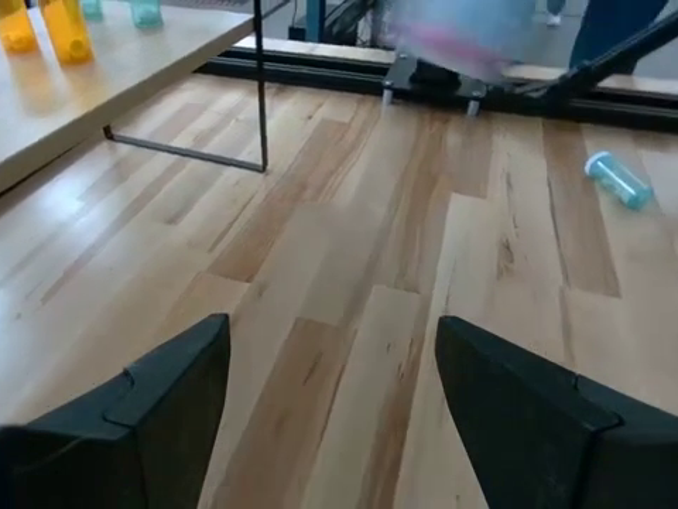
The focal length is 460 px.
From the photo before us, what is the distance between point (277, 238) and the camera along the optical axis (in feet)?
1.273

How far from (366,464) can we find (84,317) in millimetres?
217

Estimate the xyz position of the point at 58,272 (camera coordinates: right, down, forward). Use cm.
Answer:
(-22.2, 1.4, 34.3)

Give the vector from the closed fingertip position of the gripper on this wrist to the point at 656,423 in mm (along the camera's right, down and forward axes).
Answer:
(42, 3, -45)

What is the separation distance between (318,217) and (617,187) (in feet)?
0.928

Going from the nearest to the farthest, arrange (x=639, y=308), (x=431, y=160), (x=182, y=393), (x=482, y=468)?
(x=182, y=393) → (x=482, y=468) → (x=639, y=308) → (x=431, y=160)

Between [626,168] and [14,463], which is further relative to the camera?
[626,168]

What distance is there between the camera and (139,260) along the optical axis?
35.8 cm

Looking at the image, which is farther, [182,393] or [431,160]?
[431,160]

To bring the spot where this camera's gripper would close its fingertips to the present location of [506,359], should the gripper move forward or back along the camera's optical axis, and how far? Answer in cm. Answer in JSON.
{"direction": "back", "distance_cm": 2.6}

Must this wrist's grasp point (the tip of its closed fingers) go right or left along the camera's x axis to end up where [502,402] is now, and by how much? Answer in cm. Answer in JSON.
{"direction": "right", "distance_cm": 2.8}

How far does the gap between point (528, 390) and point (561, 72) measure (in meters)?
0.623

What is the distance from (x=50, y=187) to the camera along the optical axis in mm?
431

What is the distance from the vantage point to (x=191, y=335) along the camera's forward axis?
88 millimetres

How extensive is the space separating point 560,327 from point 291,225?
0.221m

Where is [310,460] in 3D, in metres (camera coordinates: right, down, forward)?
(-0.016, 0.112, 0.247)

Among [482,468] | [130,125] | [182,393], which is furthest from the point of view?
[130,125]

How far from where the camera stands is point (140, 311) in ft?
1.044

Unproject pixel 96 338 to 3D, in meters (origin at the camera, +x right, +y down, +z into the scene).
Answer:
(-0.165, 0.057, 0.297)

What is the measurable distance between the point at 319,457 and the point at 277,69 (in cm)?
54.7

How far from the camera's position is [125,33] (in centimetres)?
33.3

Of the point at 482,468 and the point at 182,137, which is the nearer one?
the point at 482,468

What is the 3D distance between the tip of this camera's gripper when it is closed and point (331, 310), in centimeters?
22.1

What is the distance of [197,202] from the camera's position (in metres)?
0.421

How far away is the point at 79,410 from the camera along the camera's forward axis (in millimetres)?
58

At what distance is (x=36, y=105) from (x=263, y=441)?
0.224 meters

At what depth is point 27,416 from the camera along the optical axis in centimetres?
25.3
